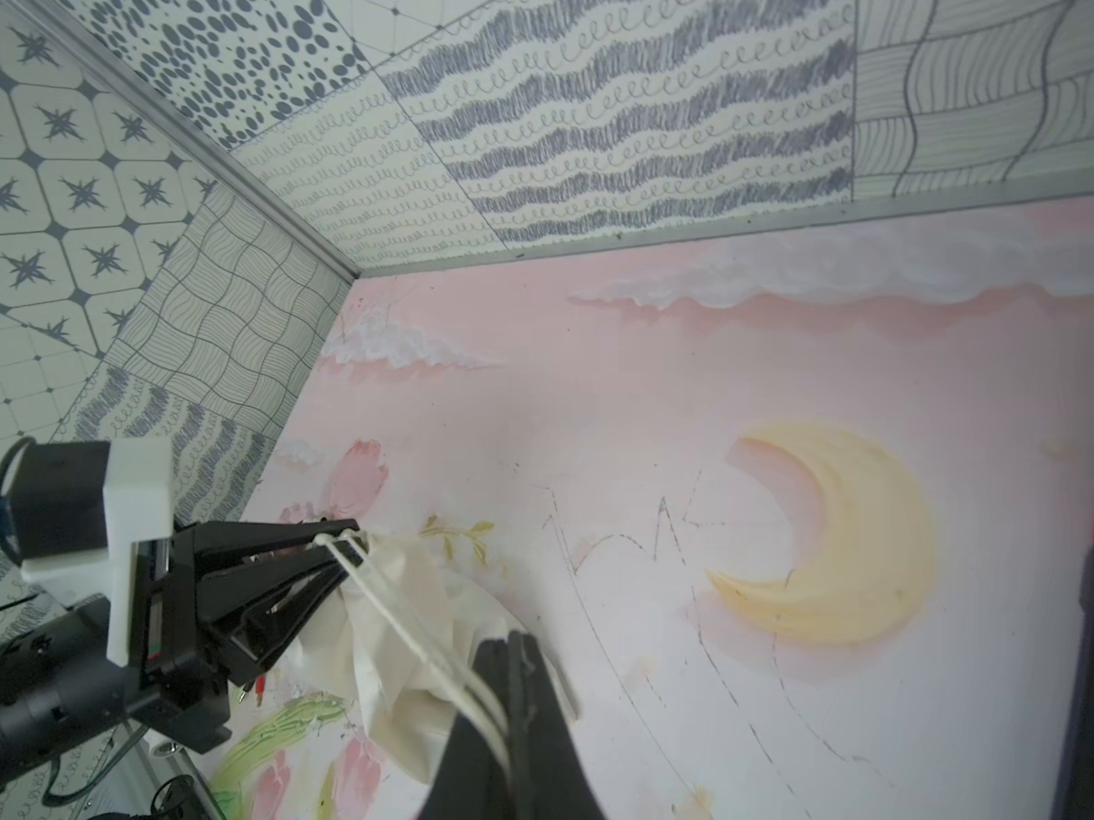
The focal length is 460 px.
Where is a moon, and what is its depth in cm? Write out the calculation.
Position in the image: (844, 599)
Opposite edges: (802, 642), (855, 435)
Size in pixels = √((855 − 802)² + (642 − 435)²) = 214 px
Actual size ≈ 14.5 cm
Distance from the camera = focal length × actual size / size in pixels = 460 × 14.5 / 214 = 31.2 cm
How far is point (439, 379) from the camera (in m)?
0.631
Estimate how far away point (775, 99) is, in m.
0.378
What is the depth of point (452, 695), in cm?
7.5
